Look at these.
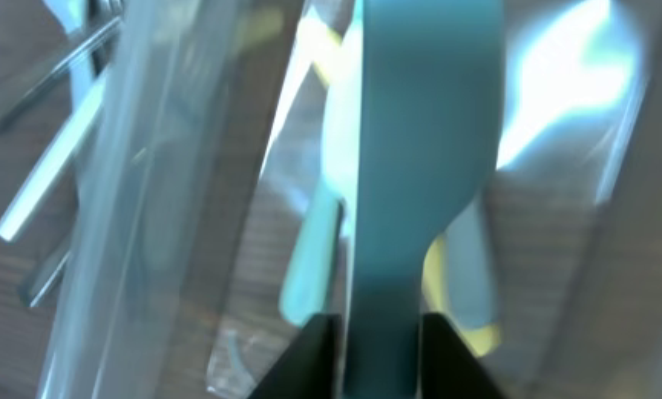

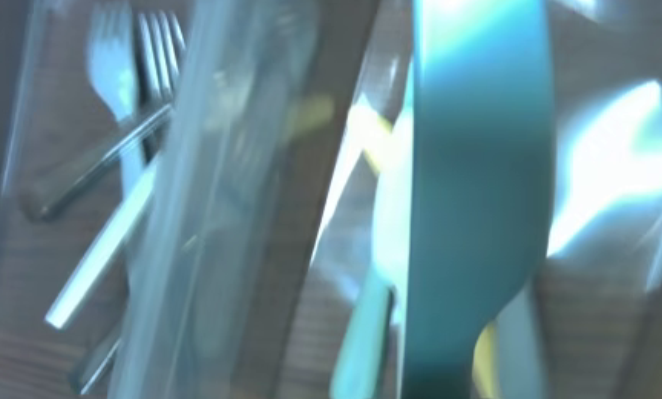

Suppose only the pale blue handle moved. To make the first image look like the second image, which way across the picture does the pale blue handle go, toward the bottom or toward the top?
Toward the bottom

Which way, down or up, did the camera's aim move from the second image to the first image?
Down

